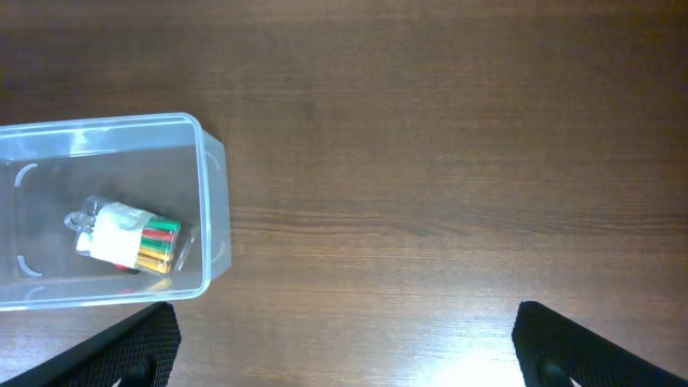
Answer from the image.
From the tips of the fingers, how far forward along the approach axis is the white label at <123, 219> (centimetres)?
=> 27.9 centimeters
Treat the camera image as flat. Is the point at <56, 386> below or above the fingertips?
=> below
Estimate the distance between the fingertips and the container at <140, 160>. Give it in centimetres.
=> 44.8 centimeters
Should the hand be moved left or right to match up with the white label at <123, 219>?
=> left
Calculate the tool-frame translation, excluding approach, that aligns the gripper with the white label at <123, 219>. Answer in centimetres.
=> left: 25.5 centimeters, then down: 12.5 centimeters
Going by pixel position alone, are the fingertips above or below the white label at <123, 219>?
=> below
